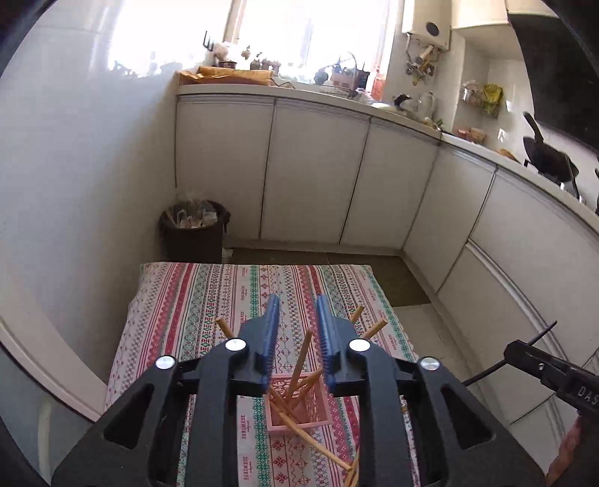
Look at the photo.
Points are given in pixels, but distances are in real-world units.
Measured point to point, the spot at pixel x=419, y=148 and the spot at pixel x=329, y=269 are 781 mm apart.
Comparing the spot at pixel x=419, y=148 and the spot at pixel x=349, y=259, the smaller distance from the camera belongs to the spot at pixel x=419, y=148.
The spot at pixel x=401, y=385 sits 63 mm from the camera.
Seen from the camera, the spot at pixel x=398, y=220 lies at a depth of 1132 mm.
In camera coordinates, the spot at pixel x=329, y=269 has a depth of 600 mm.
